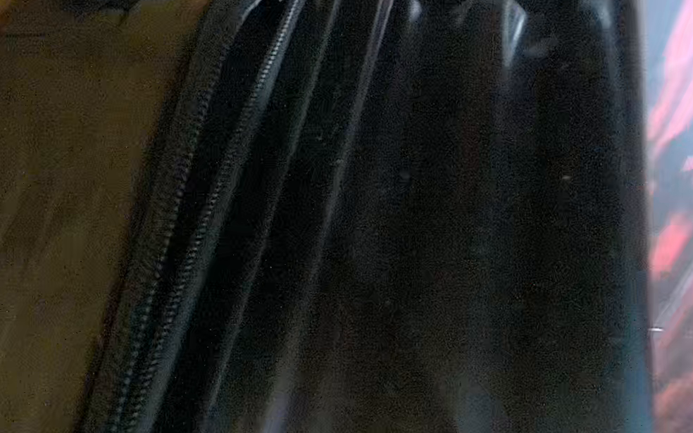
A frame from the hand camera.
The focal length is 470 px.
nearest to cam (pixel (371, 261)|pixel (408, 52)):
Pixel (371, 261)
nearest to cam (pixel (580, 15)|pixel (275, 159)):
Pixel (275, 159)
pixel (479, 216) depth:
125 mm
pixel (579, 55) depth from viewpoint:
140 mm
